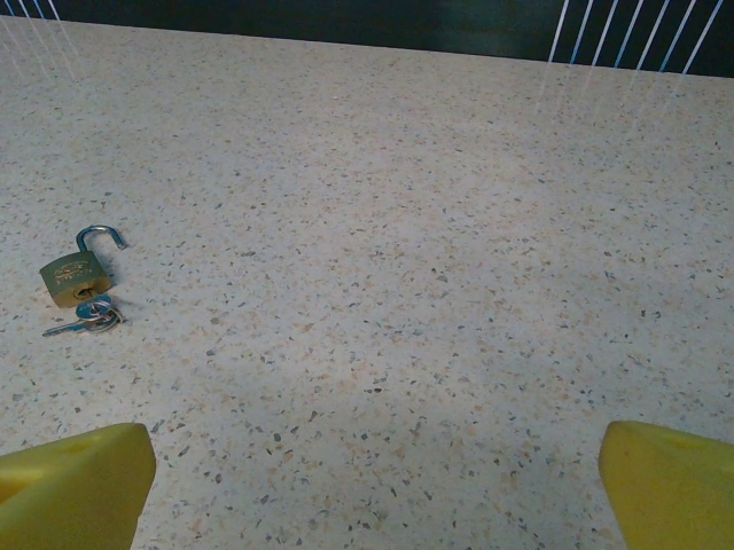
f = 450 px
| d(the point at (641,471), the table located at (459,229)) | 7.1 inches. |
| d(the point at (569,470), the open padlock located at (76,275)) | 9.1 inches. |
| d(the point at (539,431), the point at (374,465)) | 2.6 inches. |
| d(the point at (337,525), the point at (512,85)) | 13.8 inches. |
